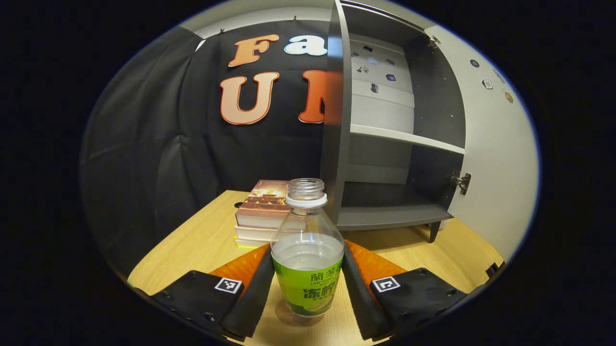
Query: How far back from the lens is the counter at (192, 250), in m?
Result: Around 0.285 m.
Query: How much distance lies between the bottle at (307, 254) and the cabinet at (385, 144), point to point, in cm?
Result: Around 53.7 cm.
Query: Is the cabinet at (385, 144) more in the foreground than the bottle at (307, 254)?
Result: Nope.
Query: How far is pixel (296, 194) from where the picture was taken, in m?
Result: Around 0.108 m.
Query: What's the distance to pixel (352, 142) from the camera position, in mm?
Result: Around 507 mm.
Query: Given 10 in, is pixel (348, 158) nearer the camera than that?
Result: Nope.
